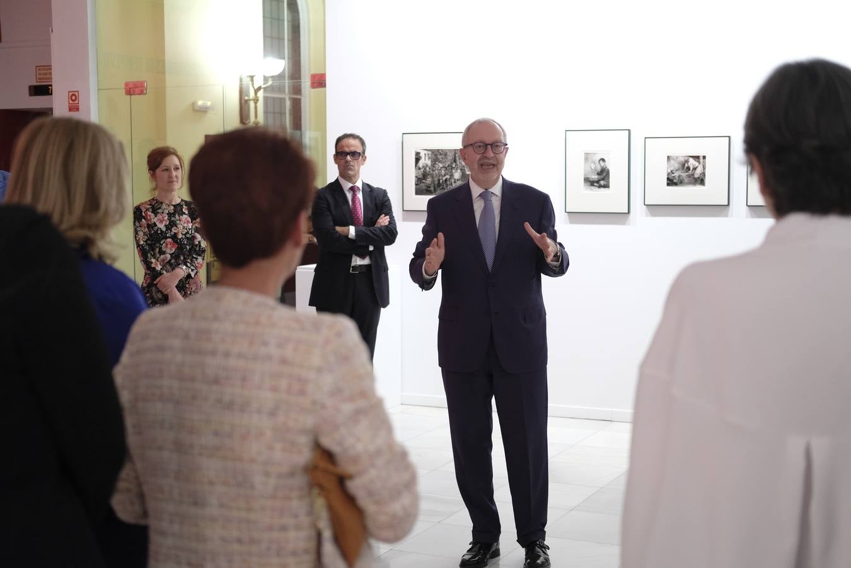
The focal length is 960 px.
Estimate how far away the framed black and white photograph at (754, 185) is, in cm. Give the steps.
Opposite edges: (749, 164), (752, 207)
Actual size ≈ 34.3 cm
Size in pixels = √((752 - 749)² + (207 - 164)²) = 43 px
Distance from the camera = focal length × actual size / size in pixels = 960 × 34.3 / 43 = 765.8 cm
